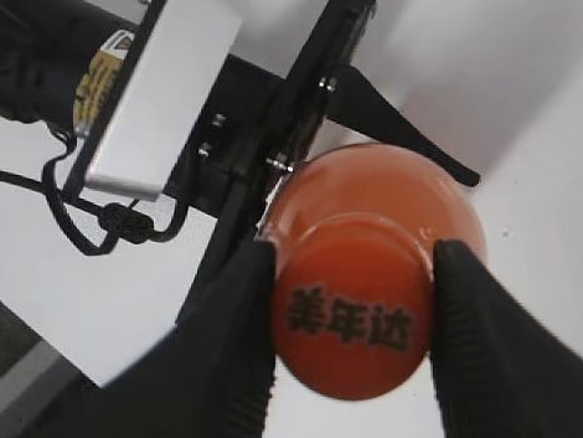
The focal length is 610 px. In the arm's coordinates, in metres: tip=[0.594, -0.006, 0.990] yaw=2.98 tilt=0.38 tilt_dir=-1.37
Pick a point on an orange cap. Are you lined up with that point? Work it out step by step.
Orange cap: pixel (350, 307)
Going straight down, the gripper lands at: (356, 288)
Gap right in the picture ≈ 0.002 m
Gap up in the picture ≈ 0.002 m
Picture right, in the arm's axes = (cos(yaw), sin(yaw)) = (cos(2.98), sin(2.98)) = (-0.987, 0.161)
Picture up, in the arm's axes = (-sin(yaw), cos(yaw)) = (-0.161, -0.987)
Move = gap right × picture right + gap up × picture up = 0.002 × (-0.987, 0.161) + 0.002 × (-0.161, -0.987) = (-0.002, -0.002) m
Goal = tip + move = (0.594, -0.006) + (-0.002, -0.002) = (0.592, -0.008) m
Distance to move = √((-0.002)² + (-0.002)²) = 0.003 m
Lined up (within 0.02 m)? 0.003 < 0.02, so yes
